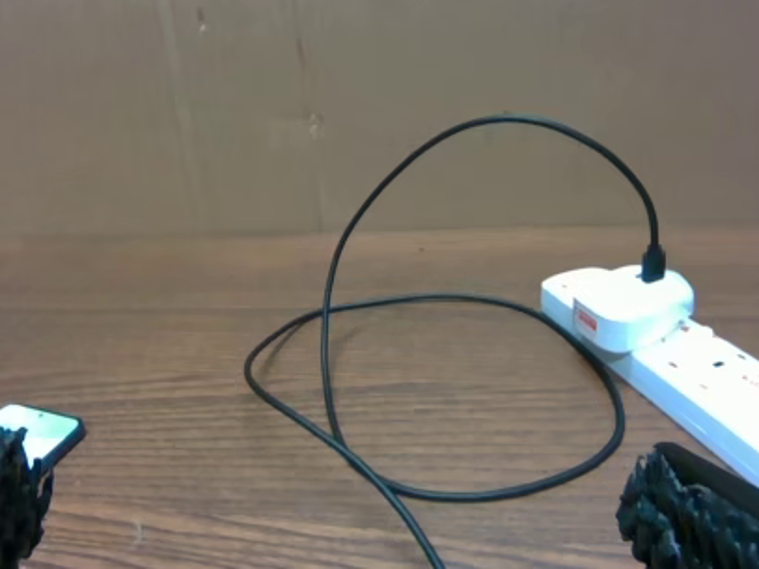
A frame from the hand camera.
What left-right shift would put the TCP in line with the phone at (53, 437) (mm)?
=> My estimate is 191mm to the left.
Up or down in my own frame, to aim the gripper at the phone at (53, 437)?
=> It's down in the gripper's frame.
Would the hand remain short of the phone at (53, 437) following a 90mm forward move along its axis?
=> yes
